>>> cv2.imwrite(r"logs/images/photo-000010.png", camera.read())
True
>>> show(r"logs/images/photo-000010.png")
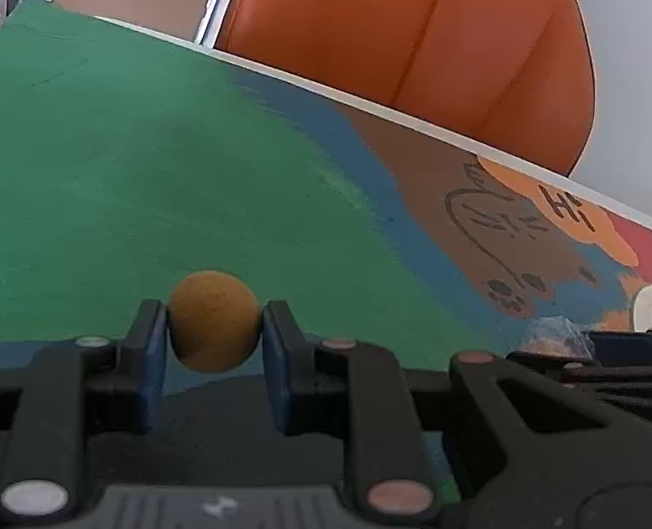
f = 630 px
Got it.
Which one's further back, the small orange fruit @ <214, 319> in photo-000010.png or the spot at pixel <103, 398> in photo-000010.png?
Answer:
the small orange fruit @ <214, 319> in photo-000010.png
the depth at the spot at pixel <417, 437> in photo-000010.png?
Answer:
~8 cm
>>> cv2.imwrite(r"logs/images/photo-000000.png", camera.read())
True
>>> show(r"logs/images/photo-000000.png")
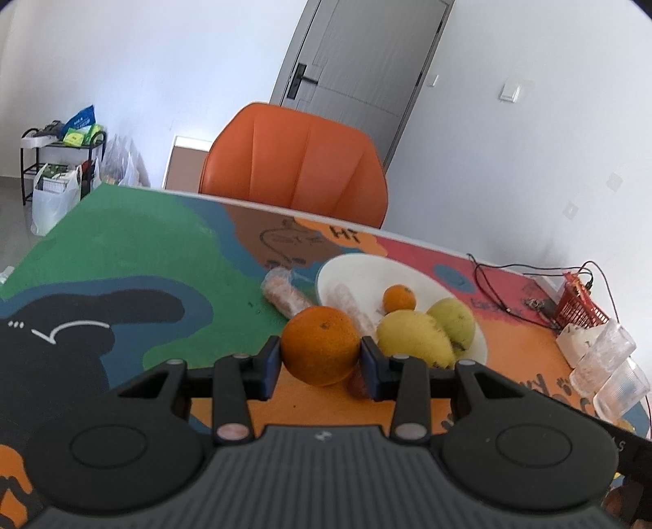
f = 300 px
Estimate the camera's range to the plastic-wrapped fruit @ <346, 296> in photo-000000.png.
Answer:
~30 cm
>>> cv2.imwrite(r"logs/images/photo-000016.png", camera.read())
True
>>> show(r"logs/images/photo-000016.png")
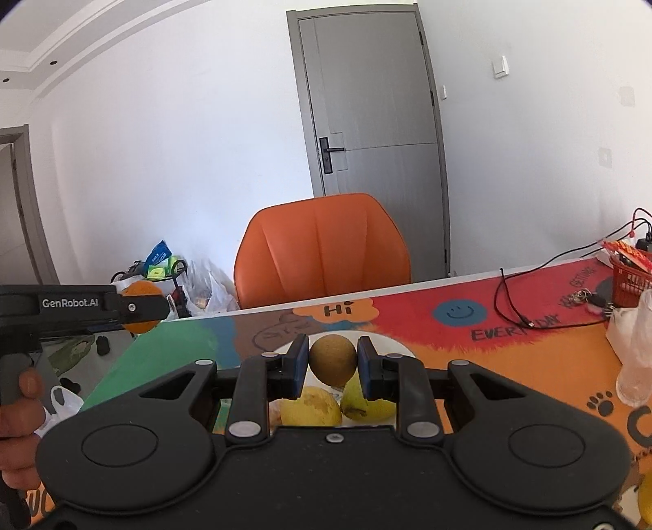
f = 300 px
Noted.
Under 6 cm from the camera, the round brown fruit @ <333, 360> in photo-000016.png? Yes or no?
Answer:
no
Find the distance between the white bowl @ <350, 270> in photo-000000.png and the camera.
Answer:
~35 cm
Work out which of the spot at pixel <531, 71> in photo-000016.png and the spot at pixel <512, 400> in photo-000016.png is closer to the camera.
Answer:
the spot at pixel <512, 400> in photo-000016.png
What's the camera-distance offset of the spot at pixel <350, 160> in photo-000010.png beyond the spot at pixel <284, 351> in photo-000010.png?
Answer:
~25 cm
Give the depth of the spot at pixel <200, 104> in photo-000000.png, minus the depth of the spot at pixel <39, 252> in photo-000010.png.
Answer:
129 cm
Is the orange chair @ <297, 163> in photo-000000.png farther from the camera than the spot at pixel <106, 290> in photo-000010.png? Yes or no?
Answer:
yes
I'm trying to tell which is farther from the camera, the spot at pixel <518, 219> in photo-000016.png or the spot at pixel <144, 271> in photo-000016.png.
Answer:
the spot at pixel <144, 271> in photo-000016.png
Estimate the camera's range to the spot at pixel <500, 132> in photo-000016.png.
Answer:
~108 cm
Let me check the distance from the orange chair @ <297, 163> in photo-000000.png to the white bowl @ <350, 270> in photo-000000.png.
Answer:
~50 cm
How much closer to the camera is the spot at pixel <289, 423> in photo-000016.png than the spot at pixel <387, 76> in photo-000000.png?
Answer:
137 cm
